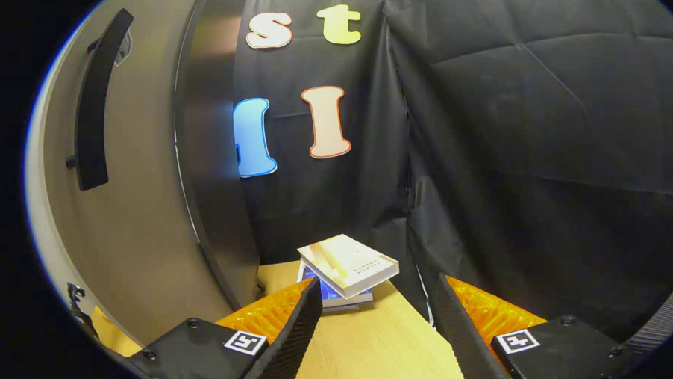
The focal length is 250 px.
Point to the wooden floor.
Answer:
(364, 371)

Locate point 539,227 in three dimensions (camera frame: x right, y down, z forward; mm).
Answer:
(501, 118, 432)

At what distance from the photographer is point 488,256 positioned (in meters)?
0.61

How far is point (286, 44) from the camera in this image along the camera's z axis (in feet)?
2.57

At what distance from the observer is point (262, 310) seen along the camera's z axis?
0.10 m

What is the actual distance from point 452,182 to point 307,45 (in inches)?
32.65

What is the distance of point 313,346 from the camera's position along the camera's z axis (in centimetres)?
43.4

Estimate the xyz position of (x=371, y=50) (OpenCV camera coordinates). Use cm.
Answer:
(12.6, -70.1, 89.2)

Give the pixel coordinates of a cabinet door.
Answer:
(139, 207)

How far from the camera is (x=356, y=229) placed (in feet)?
3.39

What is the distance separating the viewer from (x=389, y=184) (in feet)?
3.16

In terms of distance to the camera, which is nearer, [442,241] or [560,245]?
[560,245]

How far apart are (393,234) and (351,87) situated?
2.383ft

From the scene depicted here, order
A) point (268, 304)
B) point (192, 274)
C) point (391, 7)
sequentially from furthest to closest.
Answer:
point (391, 7) → point (192, 274) → point (268, 304)

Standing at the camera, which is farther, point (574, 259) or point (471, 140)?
point (471, 140)

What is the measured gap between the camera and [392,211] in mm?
986

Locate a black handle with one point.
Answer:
(93, 109)

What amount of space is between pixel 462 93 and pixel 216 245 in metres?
0.73

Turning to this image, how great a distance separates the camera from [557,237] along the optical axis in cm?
38.2

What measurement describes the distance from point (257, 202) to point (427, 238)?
675 mm
